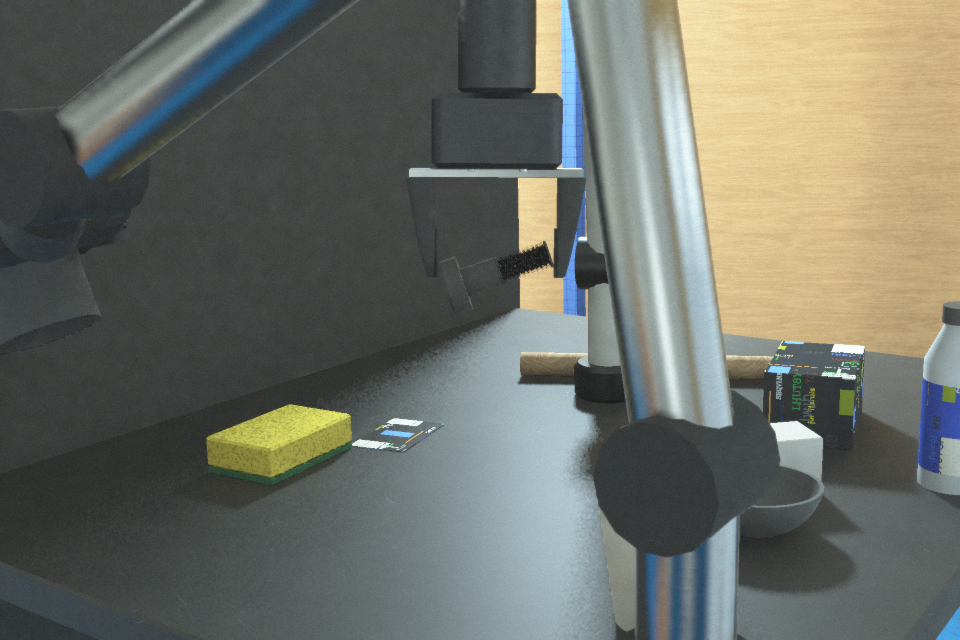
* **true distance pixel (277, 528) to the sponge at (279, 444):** 10.8 cm.
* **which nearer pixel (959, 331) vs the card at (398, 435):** Pixel (959, 331).
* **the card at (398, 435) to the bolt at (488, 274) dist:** 33.5 cm.
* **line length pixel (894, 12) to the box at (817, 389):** 266.8 cm.
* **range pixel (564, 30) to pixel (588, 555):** 176.2 cm.
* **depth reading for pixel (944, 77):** 340.2 cm.
